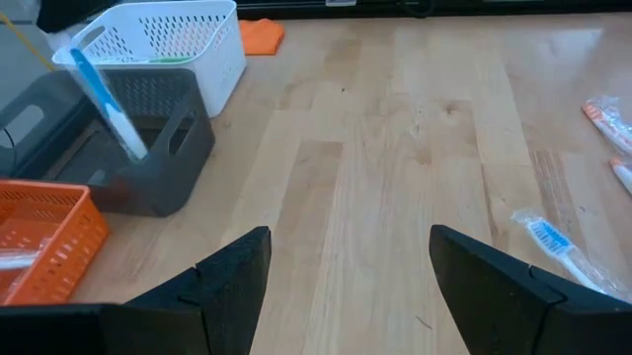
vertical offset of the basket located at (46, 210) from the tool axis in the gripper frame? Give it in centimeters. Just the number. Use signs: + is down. 7.7
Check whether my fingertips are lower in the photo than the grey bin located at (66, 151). yes
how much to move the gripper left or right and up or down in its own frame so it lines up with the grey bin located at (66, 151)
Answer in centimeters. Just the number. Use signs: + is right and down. [-32.4, 4.4]
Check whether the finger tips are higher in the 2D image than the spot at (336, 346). yes
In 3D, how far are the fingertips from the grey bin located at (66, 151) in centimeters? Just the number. 43.2
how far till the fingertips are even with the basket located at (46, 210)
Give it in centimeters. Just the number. 18.1
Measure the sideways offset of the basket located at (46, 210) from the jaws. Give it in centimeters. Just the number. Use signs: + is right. -27.5
